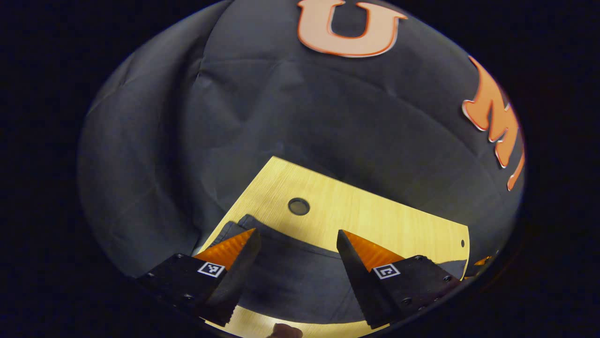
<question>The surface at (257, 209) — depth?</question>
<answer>34.5 centimeters</answer>
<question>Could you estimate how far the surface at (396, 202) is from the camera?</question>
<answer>45.4 centimeters</answer>
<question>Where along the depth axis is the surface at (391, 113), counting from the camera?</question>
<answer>30.8 centimeters</answer>
